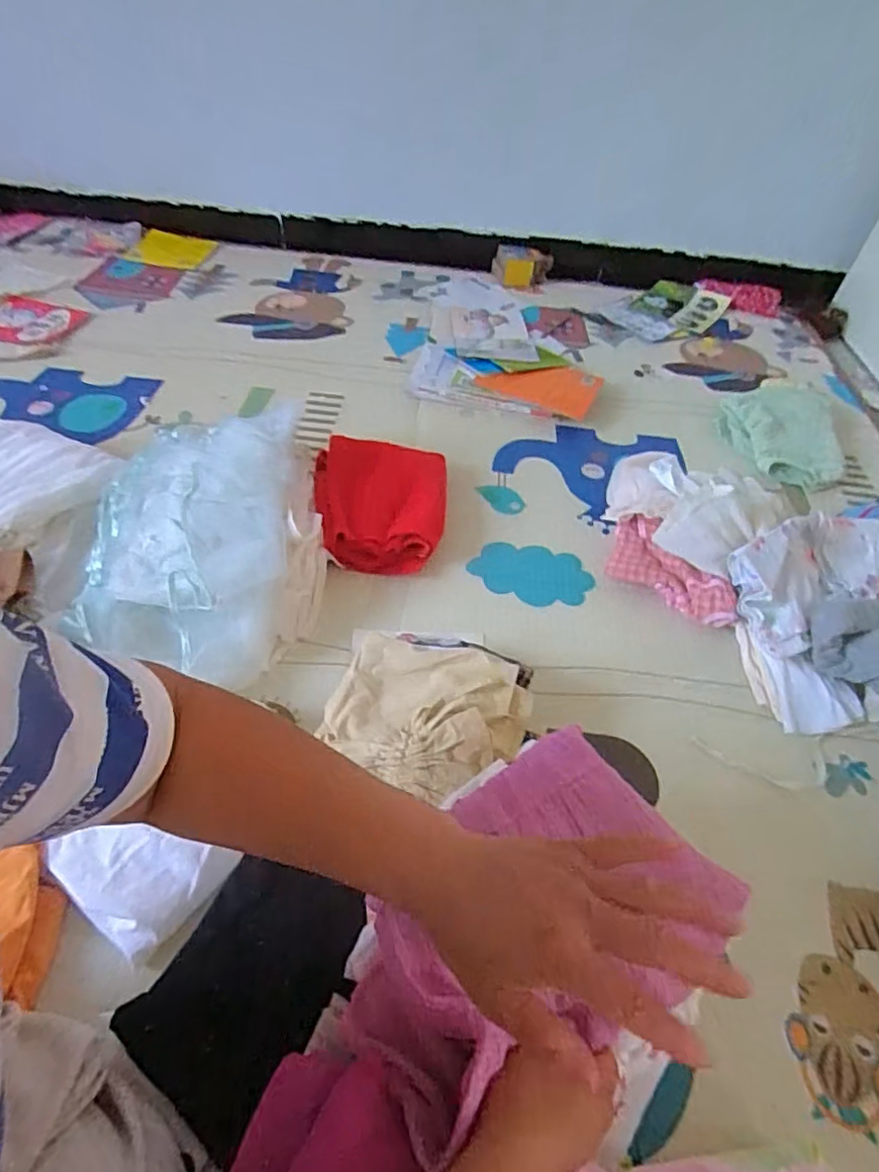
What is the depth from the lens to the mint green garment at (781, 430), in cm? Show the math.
Edges: (723, 435), (837, 435)
Physical size parallel to the image plane: about 19.4 cm
Size in pixels = 837 - 723 = 114 px
Focal length: about 580 px
Depth = focal length * physical size / size in pixels = 580 * 19.4 / 114 = 98.7 cm
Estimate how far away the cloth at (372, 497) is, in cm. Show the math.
Edges: (379, 441), (380, 576)
Physical size parallel to the image plane: about 18.8 cm
Size in pixels = sqrt((380 - 379)^2 + (576 - 441)^2) = 135 px
Depth = focal length * physical size / size in pixels = 580 * 18.8 / 135 = 80.8 cm
